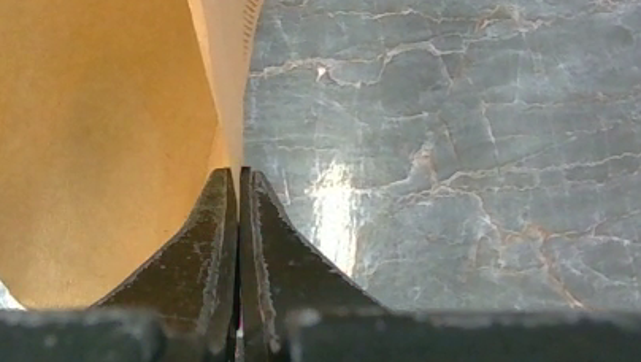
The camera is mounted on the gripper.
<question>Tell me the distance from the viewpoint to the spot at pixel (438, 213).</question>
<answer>39.2 centimetres.</answer>
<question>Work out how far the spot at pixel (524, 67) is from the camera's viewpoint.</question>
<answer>39.0 centimetres.</answer>
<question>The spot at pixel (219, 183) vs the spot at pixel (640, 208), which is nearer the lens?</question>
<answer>The spot at pixel (219, 183).</answer>
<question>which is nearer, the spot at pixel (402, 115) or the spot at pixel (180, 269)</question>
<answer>The spot at pixel (180, 269).</answer>
